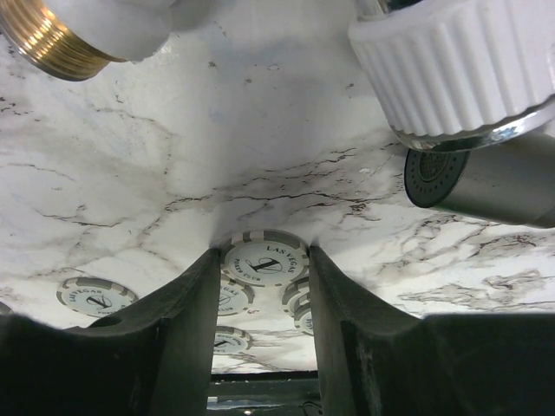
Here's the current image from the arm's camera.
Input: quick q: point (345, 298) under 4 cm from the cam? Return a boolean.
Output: False
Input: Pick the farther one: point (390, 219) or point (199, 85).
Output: point (390, 219)
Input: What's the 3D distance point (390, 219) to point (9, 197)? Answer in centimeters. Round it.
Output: 14
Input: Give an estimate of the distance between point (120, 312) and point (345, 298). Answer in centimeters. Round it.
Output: 6
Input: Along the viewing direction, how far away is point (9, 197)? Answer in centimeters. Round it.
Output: 12
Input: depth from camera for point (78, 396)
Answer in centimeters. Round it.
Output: 4
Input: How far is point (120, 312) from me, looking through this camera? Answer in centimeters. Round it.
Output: 8
